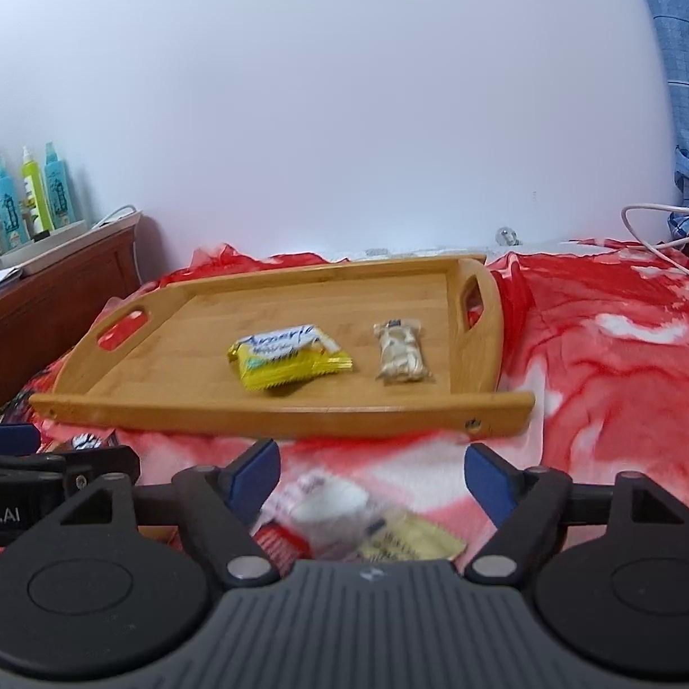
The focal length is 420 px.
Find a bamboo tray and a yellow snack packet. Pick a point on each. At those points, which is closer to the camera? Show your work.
Bamboo tray: at (322, 302), depth ≈ 40.2 cm
Yellow snack packet: at (288, 357), depth ≈ 26.5 cm
Comparison: 26.5 < 40.2
Answer: yellow snack packet
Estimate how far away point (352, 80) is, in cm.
56.2
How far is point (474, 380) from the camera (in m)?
0.229
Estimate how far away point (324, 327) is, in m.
0.352
